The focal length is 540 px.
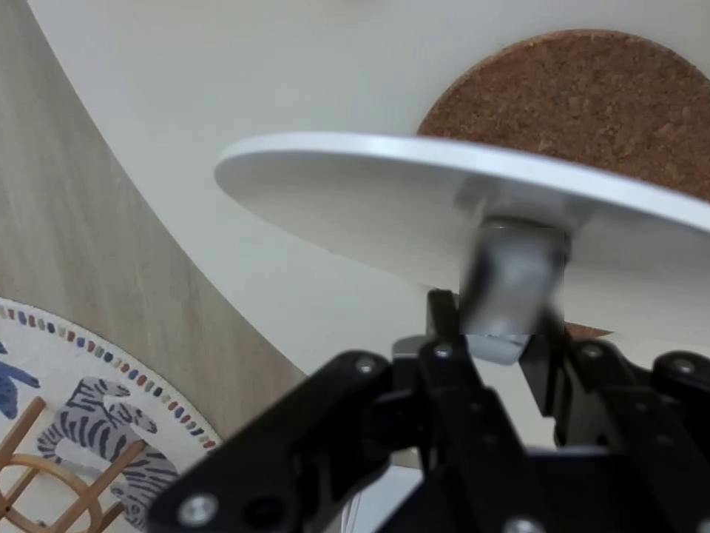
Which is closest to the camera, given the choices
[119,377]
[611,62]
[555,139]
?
[611,62]

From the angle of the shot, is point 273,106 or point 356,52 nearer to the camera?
point 356,52

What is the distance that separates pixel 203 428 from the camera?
1596 millimetres

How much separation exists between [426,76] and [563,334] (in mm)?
196

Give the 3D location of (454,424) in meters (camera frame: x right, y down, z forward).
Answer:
(0.017, 0.027, 0.093)

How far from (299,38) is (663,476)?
27.8 centimetres

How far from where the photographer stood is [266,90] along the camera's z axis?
31.4 centimetres

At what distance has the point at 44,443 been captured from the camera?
1.75m

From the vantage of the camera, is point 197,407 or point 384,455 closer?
point 384,455

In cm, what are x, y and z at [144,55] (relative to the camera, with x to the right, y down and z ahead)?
(-12.1, -12.2, 32.1)

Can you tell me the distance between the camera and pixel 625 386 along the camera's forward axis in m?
0.10

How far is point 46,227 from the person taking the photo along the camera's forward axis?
139.3 centimetres

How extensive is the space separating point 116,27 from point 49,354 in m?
1.49

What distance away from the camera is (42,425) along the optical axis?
1.71 meters

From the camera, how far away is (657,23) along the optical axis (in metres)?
0.26

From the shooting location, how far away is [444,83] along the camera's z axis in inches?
11.39

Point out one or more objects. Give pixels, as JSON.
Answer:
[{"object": "lid", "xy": [353, 192]}]

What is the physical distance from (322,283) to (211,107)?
12.9 centimetres
